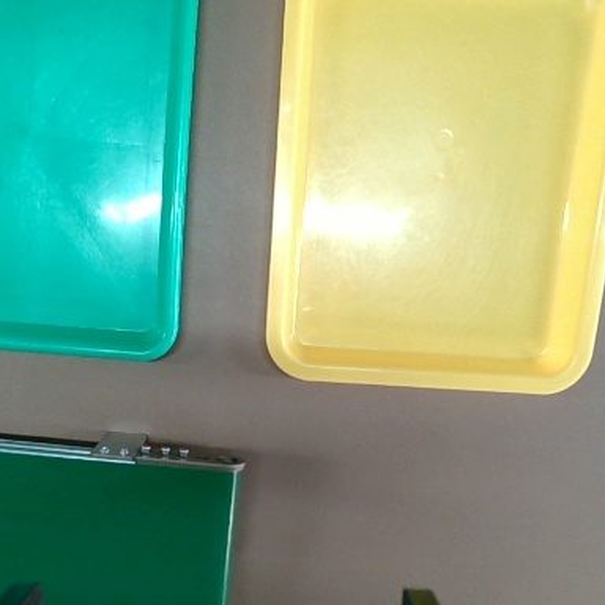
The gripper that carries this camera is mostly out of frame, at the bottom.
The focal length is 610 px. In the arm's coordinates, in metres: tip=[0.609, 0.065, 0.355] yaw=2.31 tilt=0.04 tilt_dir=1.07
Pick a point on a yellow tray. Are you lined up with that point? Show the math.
Yellow tray: at (456, 129)
Where the gripper would land: (246, 388)
Error right in the image ≈ 0.170 m
Error up in the image ≈ 0.206 m
Image right, in the arm's axes = (cos(yaw), sin(yaw)) = (cos(2.31), sin(2.31)) = (-0.674, 0.739)
Image up, in the arm's axes = (-sin(yaw), cos(yaw)) = (-0.739, -0.674)
Move = error right × image right + error up × image up = 0.170 × (-0.674, 0.739) + 0.206 × (-0.739, -0.674) = (-0.267, -0.013) m
Goal = tip + move = (0.609, 0.065) + (-0.267, -0.013) = (0.342, 0.052) m
Length of the move = √((-0.267)² + (-0.013)²) = 0.267 m
Lined up (within 0.02 m)? 0.267 ≥ 0.02, so no
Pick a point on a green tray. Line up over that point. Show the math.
Green tray: at (21, 126)
Where the gripper would land: (246, 388)
Error right in the image ≈ -0.173 m
Error up in the image ≈ 0.213 m
Image right, in the arm's axes = (cos(yaw), sin(yaw)) = (cos(2.31), sin(2.31)) = (-0.674, 0.739)
Image up, in the arm's axes = (-sin(yaw), cos(yaw)) = (-0.739, -0.674)
Move = error right × image right + error up × image up = -0.173 × (-0.674, 0.739) + 0.213 × (-0.739, -0.674) = (-0.041, -0.271) m
Goal = tip + move = (0.609, 0.065) + (-0.041, -0.271) = (0.568, -0.206) m
Length of the move = √((-0.041)² + (-0.271)²) = 0.274 m
Lined up before the move (within 0.02 m)? 0.274 ≥ 0.02, so no
